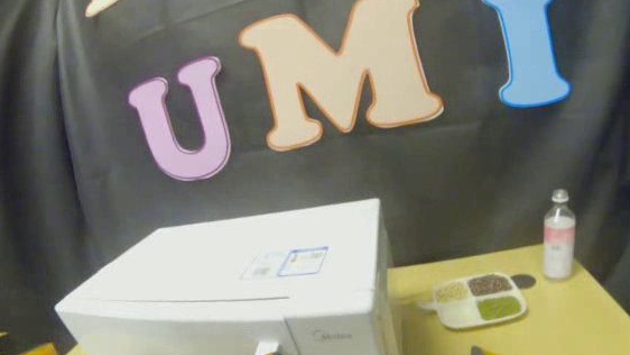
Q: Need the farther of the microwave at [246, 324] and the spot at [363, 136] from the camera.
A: The spot at [363, 136] sits farther back.
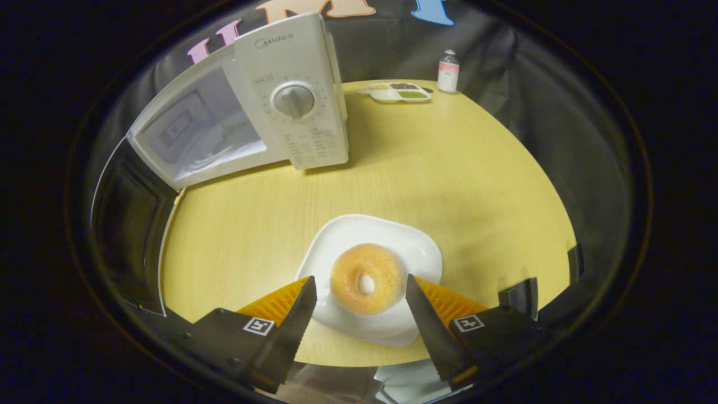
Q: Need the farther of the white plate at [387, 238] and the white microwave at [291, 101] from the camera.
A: The white plate sits farther back.
